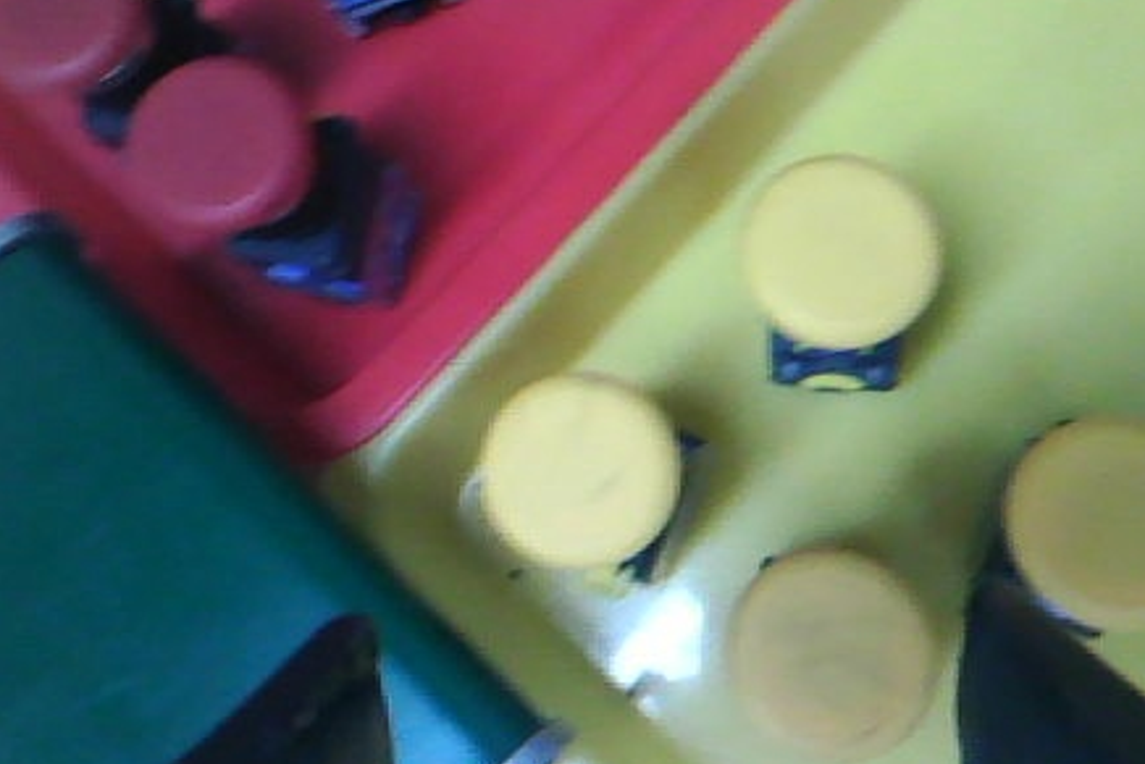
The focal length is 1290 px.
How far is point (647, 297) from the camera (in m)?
0.33
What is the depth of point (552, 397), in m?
0.25
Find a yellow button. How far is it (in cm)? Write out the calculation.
Pixel: (839, 242)
Opposite edges: (744, 252), (938, 252)
Size in pixels = 938 - 744 = 194 px
Physical size ≈ 3.7 cm
Distance from the camera = focal length * physical size / size in pixels = 1290 * 3.7 / 194 = 24.6 cm
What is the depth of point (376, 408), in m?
0.30
